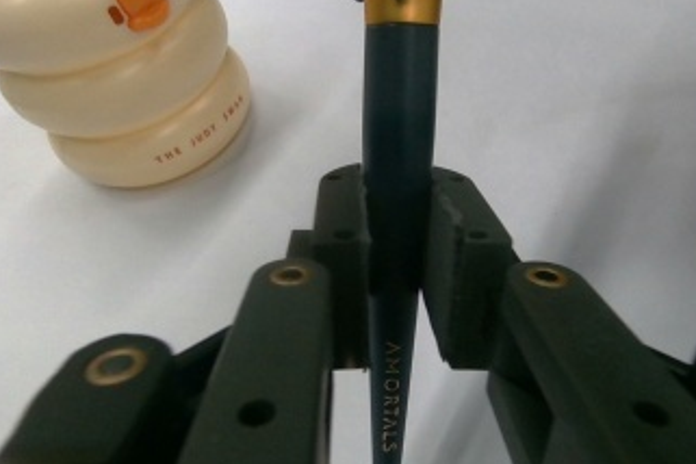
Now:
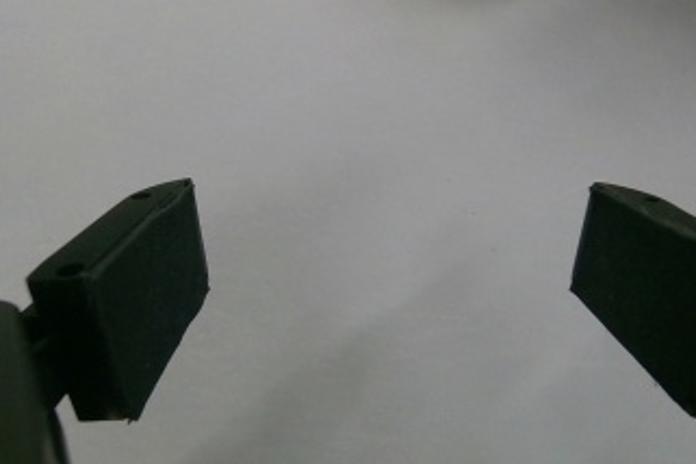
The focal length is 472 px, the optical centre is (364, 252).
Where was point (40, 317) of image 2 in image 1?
on the gripper
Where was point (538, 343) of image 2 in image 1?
out of view
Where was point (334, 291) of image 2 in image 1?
out of view
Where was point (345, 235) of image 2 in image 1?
out of view
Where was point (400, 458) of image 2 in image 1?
out of view
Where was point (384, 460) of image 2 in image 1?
out of view
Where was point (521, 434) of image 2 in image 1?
out of view
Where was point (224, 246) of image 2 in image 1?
out of view
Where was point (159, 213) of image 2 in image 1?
on the gripper
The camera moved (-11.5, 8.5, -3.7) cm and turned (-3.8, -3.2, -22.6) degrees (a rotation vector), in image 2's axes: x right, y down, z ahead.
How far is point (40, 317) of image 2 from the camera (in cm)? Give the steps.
Match in image 1: it moves with the camera, so can't triangulate
Estimated depth ≈ 6.8 cm
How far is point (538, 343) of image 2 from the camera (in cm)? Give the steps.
Match in image 1: out of view, so can't triangulate
Estimated depth ≈ 15.2 cm
